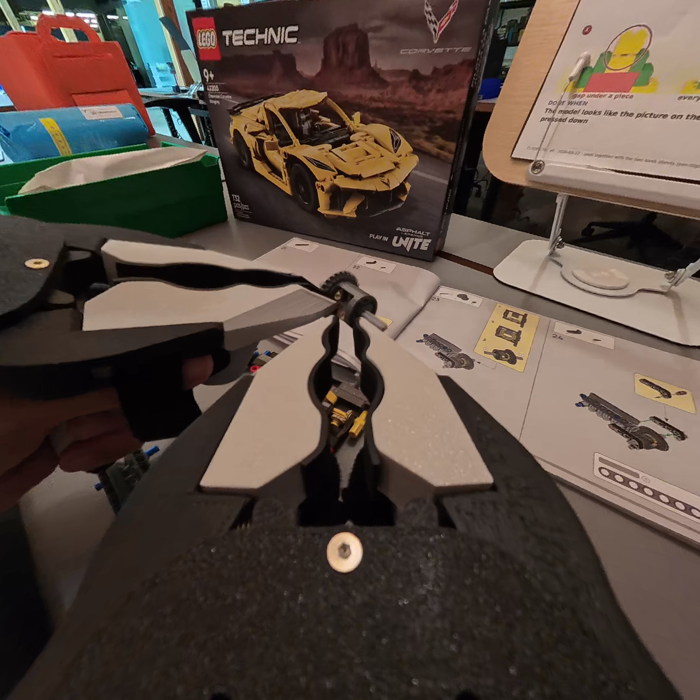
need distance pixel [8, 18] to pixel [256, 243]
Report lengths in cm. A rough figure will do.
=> 696 cm
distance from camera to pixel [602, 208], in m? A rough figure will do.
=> 2.41 m
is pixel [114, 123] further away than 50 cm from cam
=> yes
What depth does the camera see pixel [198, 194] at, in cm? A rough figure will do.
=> 49 cm
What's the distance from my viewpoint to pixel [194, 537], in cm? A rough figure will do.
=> 6 cm
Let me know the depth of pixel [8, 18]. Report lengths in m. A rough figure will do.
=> 3.89 m
